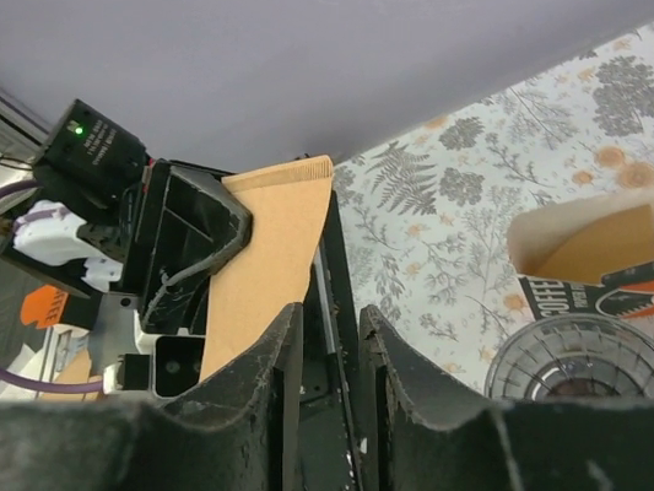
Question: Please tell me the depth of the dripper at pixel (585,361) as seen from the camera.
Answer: ~30.2 centimetres

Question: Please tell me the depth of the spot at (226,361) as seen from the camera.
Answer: ~22.5 centimetres

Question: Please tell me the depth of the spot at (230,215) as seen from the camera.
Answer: ~22.3 centimetres

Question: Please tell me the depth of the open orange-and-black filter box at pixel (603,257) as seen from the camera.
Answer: ~43.2 centimetres

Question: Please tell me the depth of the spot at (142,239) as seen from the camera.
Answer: ~27.3 centimetres

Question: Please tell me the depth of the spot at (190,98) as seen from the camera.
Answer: ~70.4 centimetres

